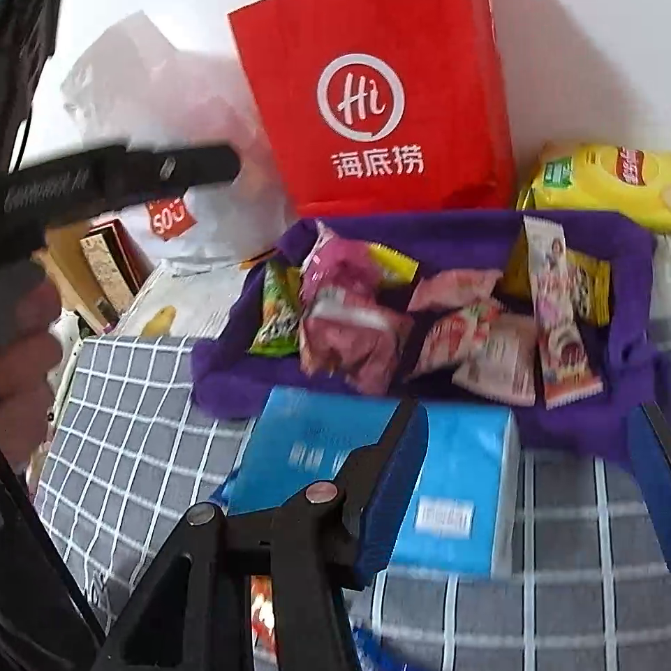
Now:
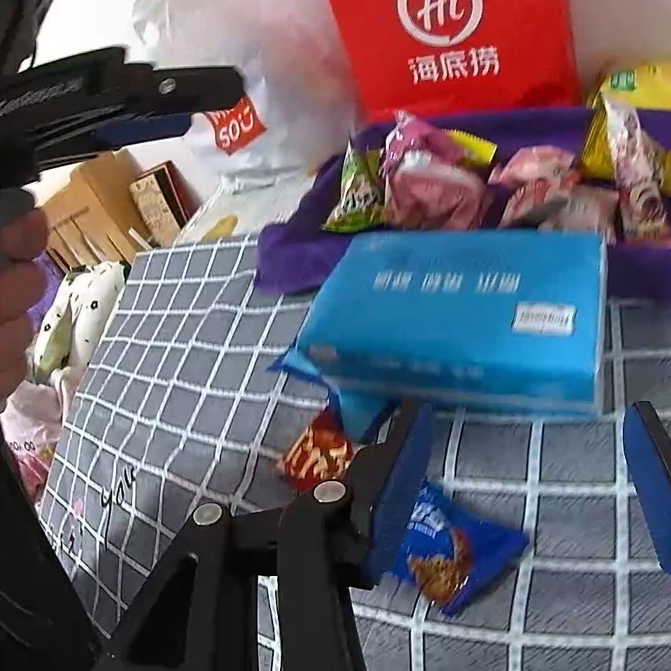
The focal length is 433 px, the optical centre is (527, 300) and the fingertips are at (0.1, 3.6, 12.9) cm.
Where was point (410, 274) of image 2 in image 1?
[322, 451]
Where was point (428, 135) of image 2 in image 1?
[345, 258]
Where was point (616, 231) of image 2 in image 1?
[535, 375]
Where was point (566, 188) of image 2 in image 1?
[480, 336]
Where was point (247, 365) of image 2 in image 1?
[191, 489]
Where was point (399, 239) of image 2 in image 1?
[312, 404]
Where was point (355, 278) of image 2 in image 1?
[273, 446]
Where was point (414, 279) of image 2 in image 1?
[326, 457]
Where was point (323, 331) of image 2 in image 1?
[250, 495]
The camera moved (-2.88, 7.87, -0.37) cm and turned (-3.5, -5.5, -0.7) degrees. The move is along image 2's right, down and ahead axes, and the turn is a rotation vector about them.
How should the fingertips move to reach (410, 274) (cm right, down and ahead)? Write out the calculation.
Match in image 1: (322, 451)
Lens distortion: too large to triangulate
Estimated depth ≈ 21.6 cm
Right of the camera ≈ -6.0 cm
Down from the camera ≈ -1.3 cm
From the fingertips = (right, down, depth) − fingertips = (-6.0, -1.3, 21.6) − (0.1, 3.6, 12.9) = (-6.1, -4.9, 8.7) cm
Would the fingertips close on that exact spot? no
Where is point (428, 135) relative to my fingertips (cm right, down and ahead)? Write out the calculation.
Match in image 1: (345, 258)
Lens distortion: too large to triangulate
Estimated depth ≈ 31.8 cm
Right of the camera ≈ -7.8 cm
Down from the camera ≈ -13.1 cm
From the fingertips = (right, down, depth) − fingertips = (-7.8, -13.1, 31.8) − (0.1, 3.6, 12.9) = (-7.9, -16.7, 18.9) cm
Would the fingertips close on that exact spot? no
